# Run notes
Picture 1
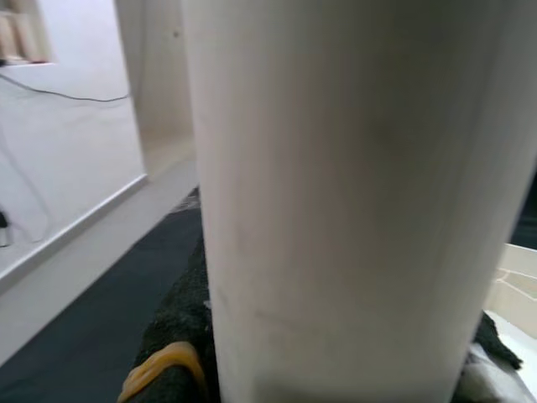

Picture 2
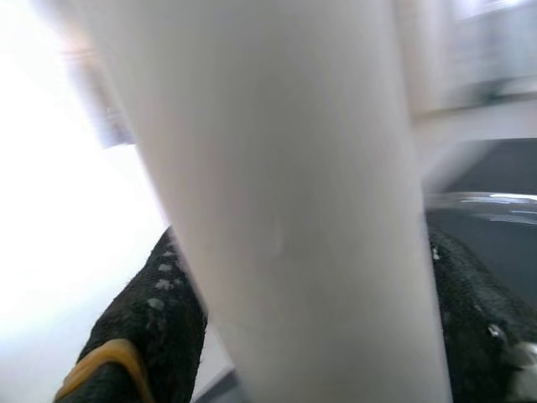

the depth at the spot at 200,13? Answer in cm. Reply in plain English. Roughly 5.5 centimetres.
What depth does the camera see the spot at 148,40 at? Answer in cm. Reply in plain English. Around 5.9 centimetres.
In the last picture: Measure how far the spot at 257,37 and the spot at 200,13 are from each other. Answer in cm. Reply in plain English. Estimated: 1.0 centimetres.
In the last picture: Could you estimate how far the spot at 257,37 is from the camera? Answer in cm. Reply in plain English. 5.5 centimetres, roughly.
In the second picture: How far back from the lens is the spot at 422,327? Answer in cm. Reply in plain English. Somewhere near 6.0 centimetres.
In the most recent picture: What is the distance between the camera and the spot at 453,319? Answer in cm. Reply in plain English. That's 6.1 centimetres.
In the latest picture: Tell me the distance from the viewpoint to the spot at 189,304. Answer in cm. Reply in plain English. Close to 6.4 centimetres.
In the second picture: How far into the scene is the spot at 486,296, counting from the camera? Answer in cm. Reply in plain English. Somewhere near 5.9 centimetres.
